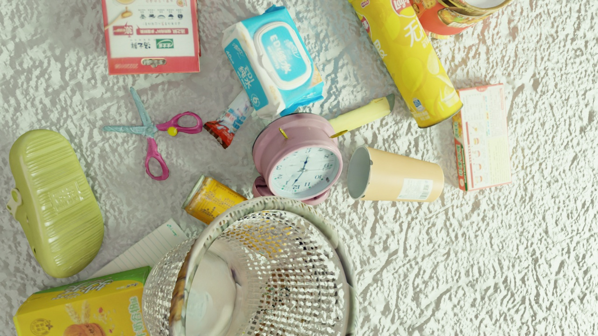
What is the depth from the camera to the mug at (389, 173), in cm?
61.6
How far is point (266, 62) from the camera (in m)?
0.530
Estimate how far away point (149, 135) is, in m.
0.572
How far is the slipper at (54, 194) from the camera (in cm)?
54.3
